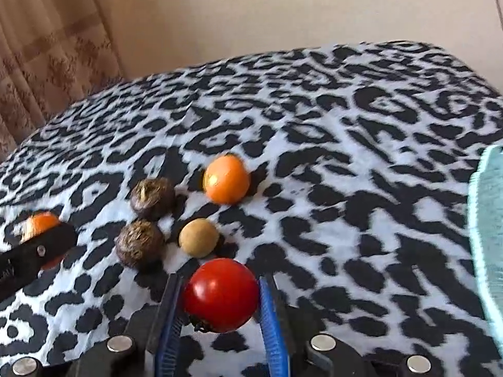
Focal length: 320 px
**For grasp planning, which is the physically smaller object: the red tomato at <223, 291> or the smaller orange at <226, 181>?**
the red tomato

**If a person carried the smaller orange at <226, 181> to the red tomato at <223, 291>, would they be moving it farther from the camera or closer to the camera?**
closer

**vertically in the picture, does the smaller orange at <226, 181> go down or up to reach the red tomato at <223, 291>?**
down

**From where the camera sits, is the small tan fruit at <200, 235> farther or closer than the red tomato at <223, 291>?**
farther

**Does the small tan fruit at <200, 235> have a width above 1 cm?**
yes

